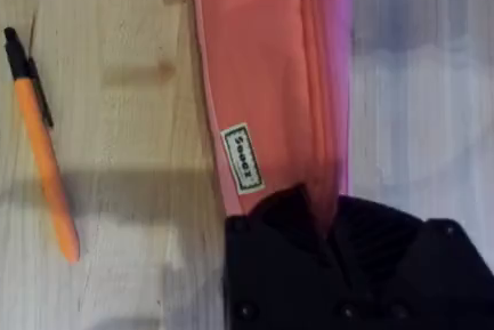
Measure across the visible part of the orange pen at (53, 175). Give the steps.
Actual size ≈ 14.6 cm
Edges: (11, 27), (77, 260)
Size in pixels = √((77 − 11)² + (260 − 27)²) = 242 px
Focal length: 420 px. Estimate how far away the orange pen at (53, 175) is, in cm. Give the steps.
Distance from the camera = focal length × actual size / size in pixels = 420 × 14.6 / 242 = 25.3 cm
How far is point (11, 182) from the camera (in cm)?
24.8
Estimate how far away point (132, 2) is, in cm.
27.0
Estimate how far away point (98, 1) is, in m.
0.27
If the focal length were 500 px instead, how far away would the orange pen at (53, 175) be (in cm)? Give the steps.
Distance from the camera = focal length × actual size / size in pixels = 500 × 14.6 / 242 = 30.2 cm
